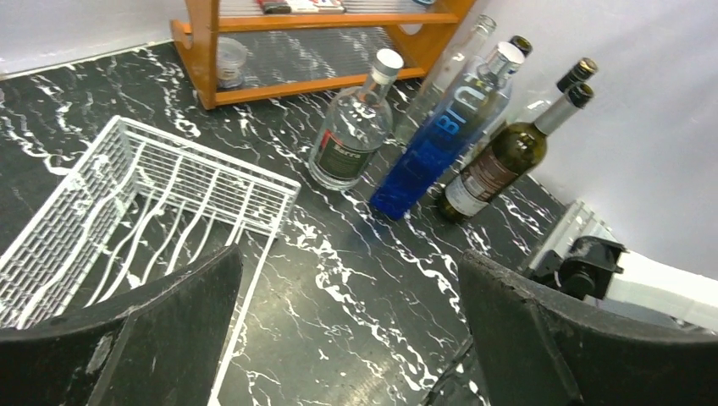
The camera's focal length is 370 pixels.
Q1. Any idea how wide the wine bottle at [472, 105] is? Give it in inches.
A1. Around 2.3 in

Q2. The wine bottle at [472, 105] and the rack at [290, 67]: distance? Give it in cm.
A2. Around 42.0 cm

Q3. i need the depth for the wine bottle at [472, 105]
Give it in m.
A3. Around 0.414 m

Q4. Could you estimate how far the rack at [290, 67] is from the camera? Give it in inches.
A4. Around 27.9 in

